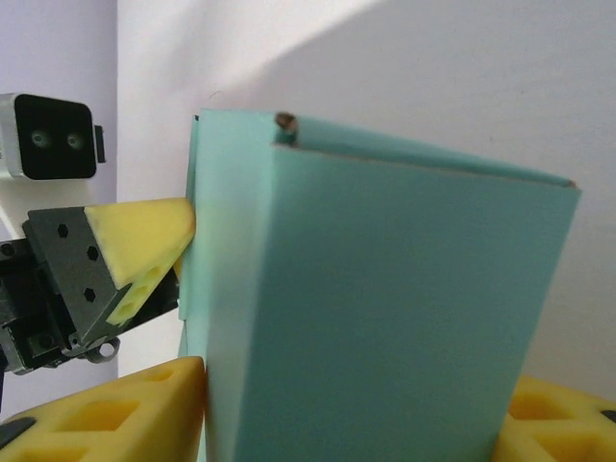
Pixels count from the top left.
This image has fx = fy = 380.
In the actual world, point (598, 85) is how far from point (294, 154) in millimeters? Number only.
74
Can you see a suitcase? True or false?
false
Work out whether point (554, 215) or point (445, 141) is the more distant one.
point (445, 141)
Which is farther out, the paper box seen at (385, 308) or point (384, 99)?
point (384, 99)
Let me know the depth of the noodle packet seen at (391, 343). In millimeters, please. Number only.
no noodle packet in view
